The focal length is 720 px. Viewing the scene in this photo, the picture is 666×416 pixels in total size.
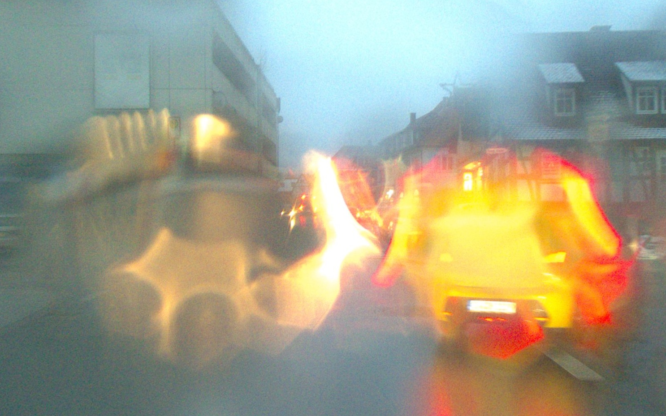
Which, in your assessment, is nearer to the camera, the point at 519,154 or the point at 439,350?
the point at 439,350

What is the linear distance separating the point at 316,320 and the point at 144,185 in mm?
27765

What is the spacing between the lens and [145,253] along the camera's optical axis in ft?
85.0

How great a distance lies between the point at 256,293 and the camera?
12.8 metres

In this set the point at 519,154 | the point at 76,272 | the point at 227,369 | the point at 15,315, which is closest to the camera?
the point at 227,369

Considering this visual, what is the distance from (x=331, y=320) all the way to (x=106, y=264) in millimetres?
18116

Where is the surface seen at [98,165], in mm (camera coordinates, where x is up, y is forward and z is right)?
(1996, 36439, -11553)

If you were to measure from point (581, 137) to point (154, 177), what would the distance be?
23127 millimetres

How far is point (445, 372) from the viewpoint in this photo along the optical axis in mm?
7684

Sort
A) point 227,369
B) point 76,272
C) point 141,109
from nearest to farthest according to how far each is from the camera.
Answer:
point 227,369 < point 76,272 < point 141,109

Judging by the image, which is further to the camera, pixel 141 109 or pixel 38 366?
pixel 141 109

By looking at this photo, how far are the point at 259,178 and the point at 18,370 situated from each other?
47.6 m

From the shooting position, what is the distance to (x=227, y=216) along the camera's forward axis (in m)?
48.8

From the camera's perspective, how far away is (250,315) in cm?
1021

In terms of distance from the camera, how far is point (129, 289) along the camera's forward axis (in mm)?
35021

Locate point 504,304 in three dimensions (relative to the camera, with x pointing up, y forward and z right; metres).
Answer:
(-0.96, 7.45, 1.78)

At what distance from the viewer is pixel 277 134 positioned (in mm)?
70102

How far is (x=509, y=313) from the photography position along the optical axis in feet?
24.2

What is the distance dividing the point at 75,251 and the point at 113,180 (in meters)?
10.1

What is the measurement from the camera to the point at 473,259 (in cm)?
759

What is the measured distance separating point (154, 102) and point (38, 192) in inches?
271

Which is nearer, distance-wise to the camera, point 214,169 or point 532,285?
point 532,285

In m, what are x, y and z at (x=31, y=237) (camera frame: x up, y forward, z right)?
(-1.00, 26.84, -10.89)
